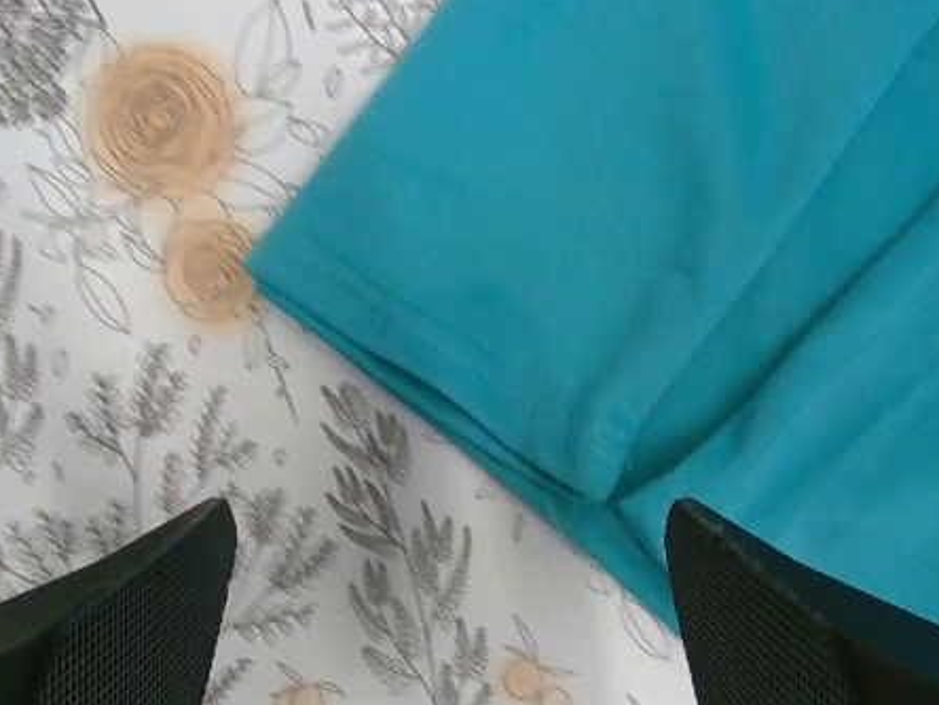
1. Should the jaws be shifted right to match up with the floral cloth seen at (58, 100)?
nope
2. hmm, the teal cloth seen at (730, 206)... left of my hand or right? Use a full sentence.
Relative to the gripper, the teal cloth seen at (730, 206) is on the right.
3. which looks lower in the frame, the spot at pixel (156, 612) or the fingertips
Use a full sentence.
In the frame, the spot at pixel (156, 612) appears lower than the fingertips.
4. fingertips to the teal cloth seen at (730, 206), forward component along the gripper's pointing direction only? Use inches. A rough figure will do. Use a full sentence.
Looking down the gripper's axis, the fingertips are behind the teal cloth seen at (730, 206) by 4 inches.
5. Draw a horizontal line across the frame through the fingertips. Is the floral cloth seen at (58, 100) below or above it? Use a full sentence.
In the frame, the floral cloth seen at (58, 100) is above the fingertips.
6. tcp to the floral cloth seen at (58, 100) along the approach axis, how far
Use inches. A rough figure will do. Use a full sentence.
In the gripper's forward direction, the gap from the tips to the floral cloth seen at (58, 100) measures 5 inches.
